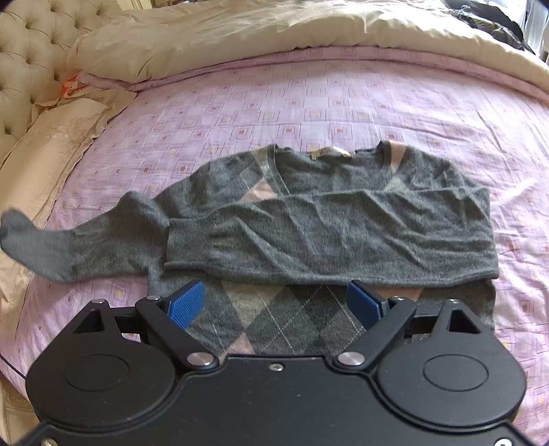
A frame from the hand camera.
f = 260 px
What's the range from the camera to the surface at <477, 224>? Answer in a sentence.
=> The distance from the camera to the surface at <477, 224> is 0.240 metres.
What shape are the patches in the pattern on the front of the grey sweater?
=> They are diamond-shaped.
In three-dimensional space, how far apart are the duvet at <260, 31> and the surface at <164, 115>? Reply in plain English.
=> Straight-line distance, the duvet at <260, 31> to the surface at <164, 115>: 0.306 metres.
Range to the surface at <93, 84>? Answer in a sentence.
=> The surface at <93, 84> appears at a camera distance of 0.568 metres.
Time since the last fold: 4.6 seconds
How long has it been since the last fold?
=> 4.6 seconds
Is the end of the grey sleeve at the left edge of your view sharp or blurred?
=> The end of the sleeve is blurred.
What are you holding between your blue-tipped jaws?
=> Nothing; the jaws are open and empty.
Camera distance of the duvet at <260, 31>? Answer in a sentence.
=> Along the camera's viewing axis, the duvet at <260, 31> is 0.487 metres out.
